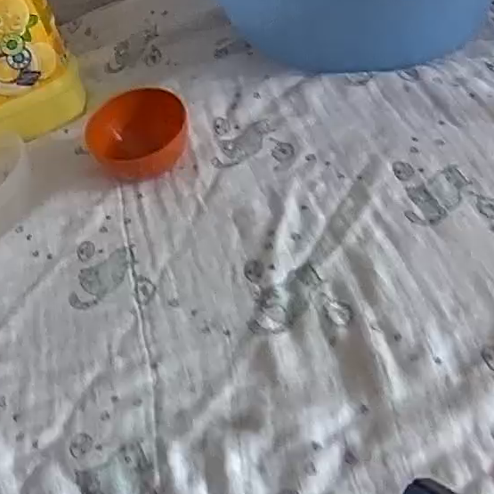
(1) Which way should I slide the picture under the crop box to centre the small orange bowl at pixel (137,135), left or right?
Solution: right
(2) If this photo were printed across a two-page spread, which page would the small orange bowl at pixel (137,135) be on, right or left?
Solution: left
